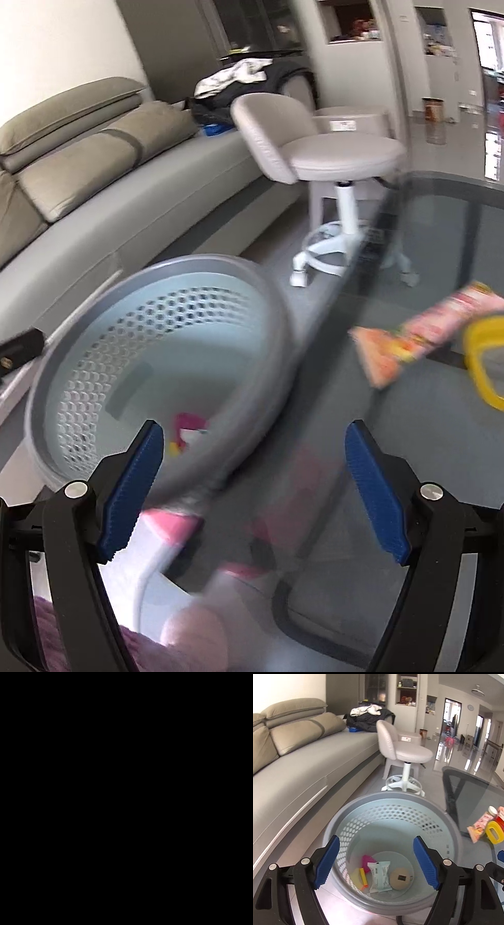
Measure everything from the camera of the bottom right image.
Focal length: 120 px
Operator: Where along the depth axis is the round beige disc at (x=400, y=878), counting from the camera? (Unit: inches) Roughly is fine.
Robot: 13 in
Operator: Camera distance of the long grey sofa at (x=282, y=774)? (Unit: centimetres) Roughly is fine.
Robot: 37 cm
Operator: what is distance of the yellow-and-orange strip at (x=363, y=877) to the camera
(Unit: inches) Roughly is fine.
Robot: 13 in
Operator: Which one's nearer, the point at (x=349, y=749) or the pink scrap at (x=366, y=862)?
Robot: the pink scrap at (x=366, y=862)
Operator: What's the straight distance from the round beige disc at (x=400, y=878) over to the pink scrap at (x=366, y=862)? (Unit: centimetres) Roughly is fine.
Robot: 13 cm
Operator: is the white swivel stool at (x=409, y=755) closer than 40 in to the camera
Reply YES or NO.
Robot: YES
